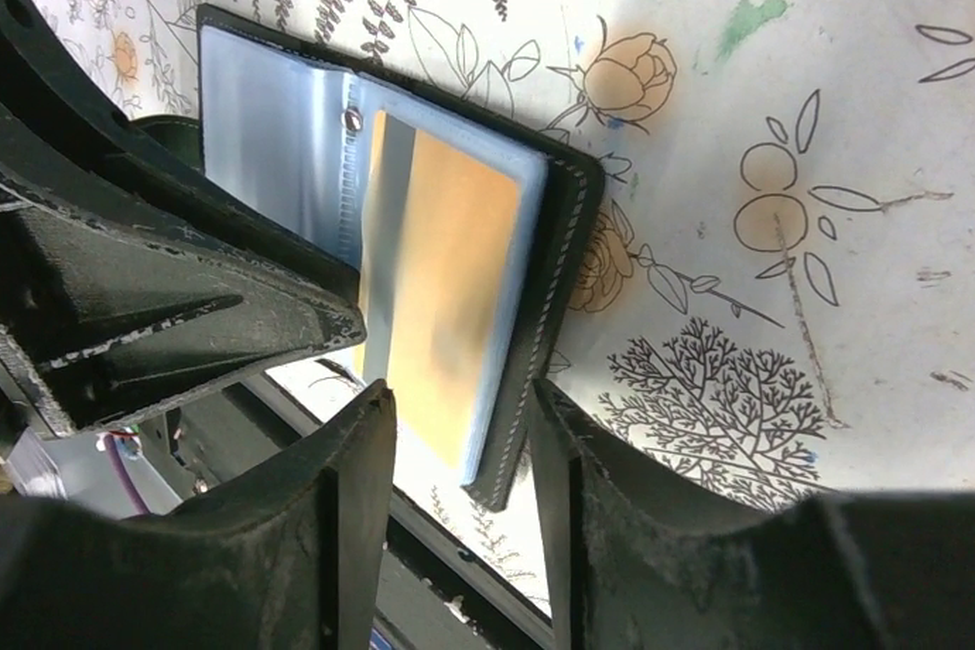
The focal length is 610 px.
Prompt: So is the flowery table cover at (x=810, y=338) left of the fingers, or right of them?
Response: right

